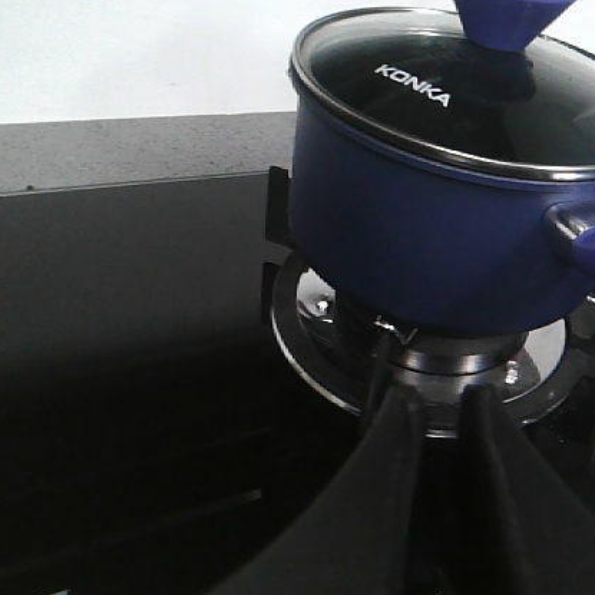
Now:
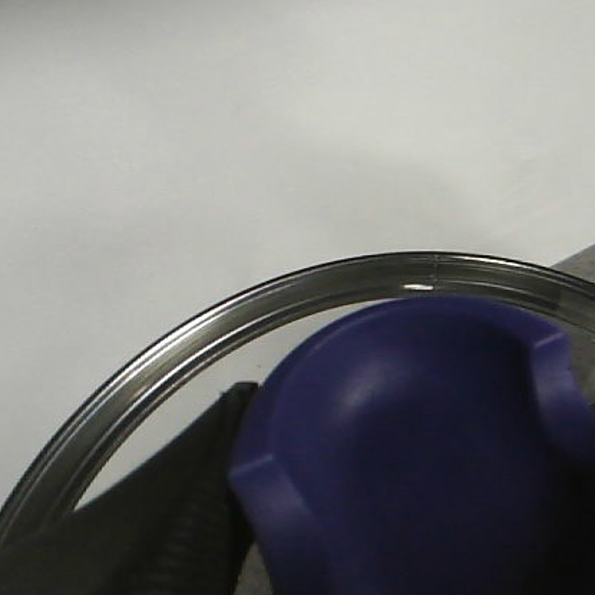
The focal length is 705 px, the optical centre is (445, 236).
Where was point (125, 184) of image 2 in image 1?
out of view
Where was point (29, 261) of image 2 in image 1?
out of view
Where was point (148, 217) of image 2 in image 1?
out of view
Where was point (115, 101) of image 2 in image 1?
out of view
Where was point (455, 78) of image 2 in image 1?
out of view
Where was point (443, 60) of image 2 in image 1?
out of view
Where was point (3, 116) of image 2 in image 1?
out of view
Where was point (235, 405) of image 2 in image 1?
on the gripper
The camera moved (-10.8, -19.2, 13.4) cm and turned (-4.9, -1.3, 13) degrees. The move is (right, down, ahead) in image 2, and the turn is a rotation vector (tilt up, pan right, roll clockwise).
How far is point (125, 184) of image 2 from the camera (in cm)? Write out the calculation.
Same point in image 1: out of view, so can't triangulate
Depth by eye: about 28.4 cm
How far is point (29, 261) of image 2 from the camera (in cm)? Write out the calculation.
Same point in image 1: out of view, so can't triangulate
Depth by eye: about 27.8 cm
